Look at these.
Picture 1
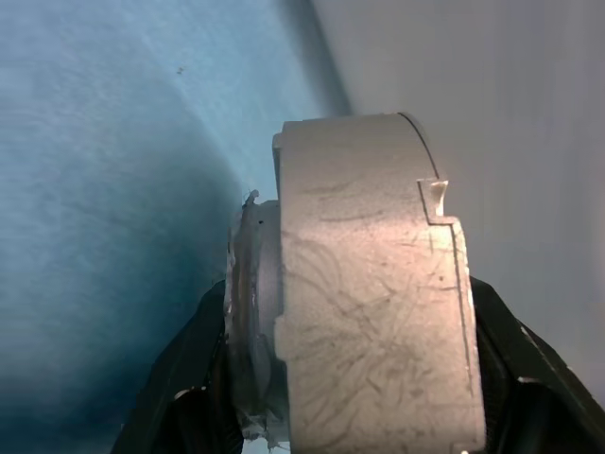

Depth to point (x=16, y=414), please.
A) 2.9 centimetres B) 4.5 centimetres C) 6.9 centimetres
C)
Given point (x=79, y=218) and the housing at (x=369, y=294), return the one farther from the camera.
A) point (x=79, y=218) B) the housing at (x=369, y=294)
A)
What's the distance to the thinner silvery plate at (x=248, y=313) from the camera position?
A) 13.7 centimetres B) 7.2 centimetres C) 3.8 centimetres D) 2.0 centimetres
B)
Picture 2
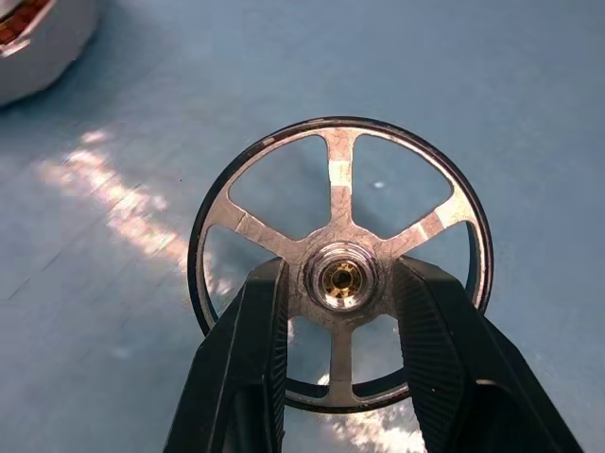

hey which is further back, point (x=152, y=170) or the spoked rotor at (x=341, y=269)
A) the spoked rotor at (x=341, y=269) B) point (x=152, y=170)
B)
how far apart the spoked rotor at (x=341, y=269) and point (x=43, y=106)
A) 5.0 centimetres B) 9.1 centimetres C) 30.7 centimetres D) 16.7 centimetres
D)
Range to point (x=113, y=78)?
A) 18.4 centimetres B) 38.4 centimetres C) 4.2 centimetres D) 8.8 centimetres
A)
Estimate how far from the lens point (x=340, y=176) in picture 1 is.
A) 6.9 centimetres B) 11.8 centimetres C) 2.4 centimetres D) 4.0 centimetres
A)
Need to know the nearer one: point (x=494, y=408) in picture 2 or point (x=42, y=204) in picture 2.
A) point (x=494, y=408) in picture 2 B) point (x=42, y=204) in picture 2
A)
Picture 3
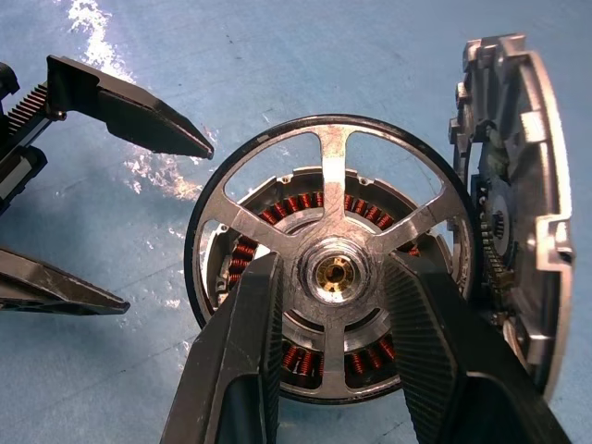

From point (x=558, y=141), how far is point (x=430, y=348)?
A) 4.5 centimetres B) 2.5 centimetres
A)
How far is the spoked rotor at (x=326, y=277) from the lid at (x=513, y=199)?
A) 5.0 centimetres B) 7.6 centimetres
A)
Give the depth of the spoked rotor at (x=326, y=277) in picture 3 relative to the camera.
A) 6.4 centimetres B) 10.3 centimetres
B)
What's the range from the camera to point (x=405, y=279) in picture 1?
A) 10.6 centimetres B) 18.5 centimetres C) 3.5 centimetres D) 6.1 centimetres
D)
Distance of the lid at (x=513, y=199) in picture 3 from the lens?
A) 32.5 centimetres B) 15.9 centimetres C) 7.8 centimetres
C)
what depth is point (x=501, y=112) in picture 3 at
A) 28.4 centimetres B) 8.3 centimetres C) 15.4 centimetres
B)
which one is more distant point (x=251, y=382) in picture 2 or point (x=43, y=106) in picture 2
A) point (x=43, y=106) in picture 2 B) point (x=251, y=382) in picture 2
A)
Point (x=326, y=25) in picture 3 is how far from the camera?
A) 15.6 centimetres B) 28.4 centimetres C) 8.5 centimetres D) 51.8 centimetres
B)
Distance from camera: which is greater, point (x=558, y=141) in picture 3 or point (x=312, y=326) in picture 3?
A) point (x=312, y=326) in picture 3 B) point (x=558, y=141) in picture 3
A)
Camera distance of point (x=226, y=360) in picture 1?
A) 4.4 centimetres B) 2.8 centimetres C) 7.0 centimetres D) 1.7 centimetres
C)
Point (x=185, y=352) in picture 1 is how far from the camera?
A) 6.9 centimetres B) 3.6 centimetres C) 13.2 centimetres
A)
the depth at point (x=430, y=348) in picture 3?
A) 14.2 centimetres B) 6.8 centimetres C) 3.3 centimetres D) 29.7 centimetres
B)
